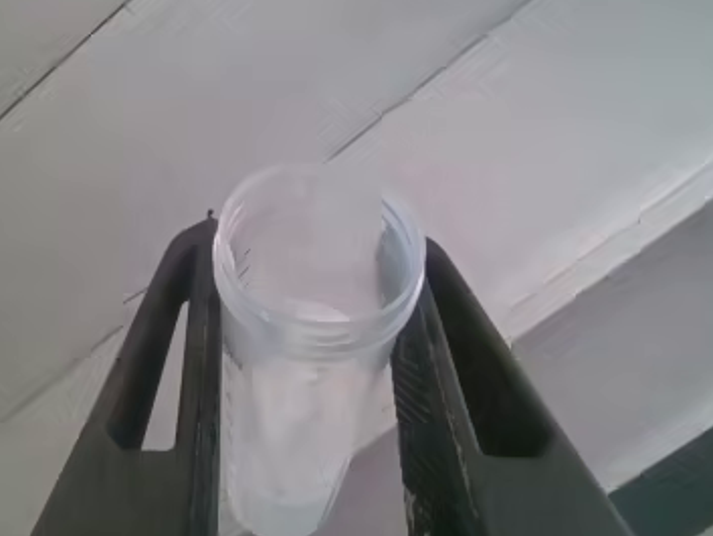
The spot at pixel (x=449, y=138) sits 37.3 inches from the camera.
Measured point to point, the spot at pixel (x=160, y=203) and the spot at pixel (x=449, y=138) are 18.0 inches apart.
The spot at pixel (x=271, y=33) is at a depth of 40.0 inches.
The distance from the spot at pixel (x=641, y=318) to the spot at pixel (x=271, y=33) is 26.6 inches.
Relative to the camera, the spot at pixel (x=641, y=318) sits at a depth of 37.9 inches.
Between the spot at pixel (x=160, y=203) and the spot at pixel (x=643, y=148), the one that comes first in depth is the spot at pixel (x=643, y=148).
